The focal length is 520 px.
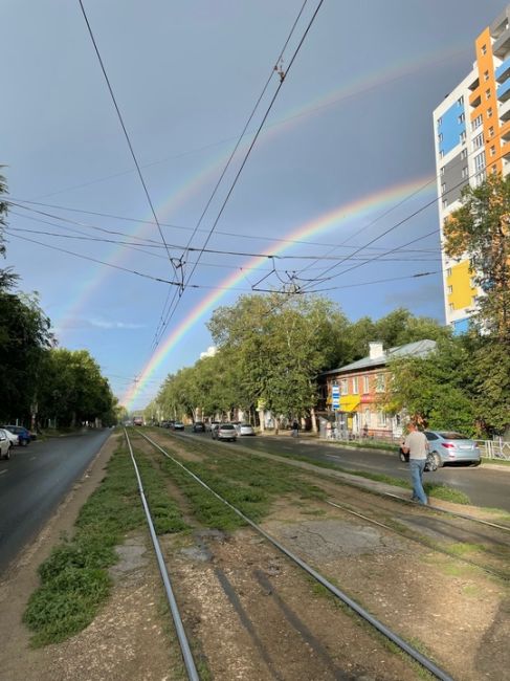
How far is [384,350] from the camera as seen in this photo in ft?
194

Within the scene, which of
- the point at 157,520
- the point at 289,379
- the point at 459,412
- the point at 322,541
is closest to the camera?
the point at 322,541

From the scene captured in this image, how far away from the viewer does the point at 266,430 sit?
76938 mm

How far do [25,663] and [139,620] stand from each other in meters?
1.10

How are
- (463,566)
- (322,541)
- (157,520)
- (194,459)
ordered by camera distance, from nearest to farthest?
(463,566), (322,541), (157,520), (194,459)

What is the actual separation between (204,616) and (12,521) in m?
6.80

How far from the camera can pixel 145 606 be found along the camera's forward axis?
216 inches

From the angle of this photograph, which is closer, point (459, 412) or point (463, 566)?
point (463, 566)

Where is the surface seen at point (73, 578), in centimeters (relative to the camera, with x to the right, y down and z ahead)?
(-216, 284, 622)

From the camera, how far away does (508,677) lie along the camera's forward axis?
3.83 m

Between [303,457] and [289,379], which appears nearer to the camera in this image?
[303,457]

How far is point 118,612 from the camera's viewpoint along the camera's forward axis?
17.5 feet

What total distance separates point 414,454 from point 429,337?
46277mm

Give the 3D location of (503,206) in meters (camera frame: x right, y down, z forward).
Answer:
(12.98, -6.99, 27.30)

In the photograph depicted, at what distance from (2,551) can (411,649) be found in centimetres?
643

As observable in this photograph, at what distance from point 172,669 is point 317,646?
3.94ft

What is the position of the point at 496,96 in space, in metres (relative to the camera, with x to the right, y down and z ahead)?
(28.79, -28.98, 62.09)

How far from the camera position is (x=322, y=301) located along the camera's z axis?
5759 cm

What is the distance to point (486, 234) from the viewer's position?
28281 millimetres

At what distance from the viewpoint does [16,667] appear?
4262mm

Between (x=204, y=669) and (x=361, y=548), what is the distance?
3.95 meters

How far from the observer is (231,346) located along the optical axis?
234 ft

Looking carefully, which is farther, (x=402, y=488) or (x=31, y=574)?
(x=402, y=488)
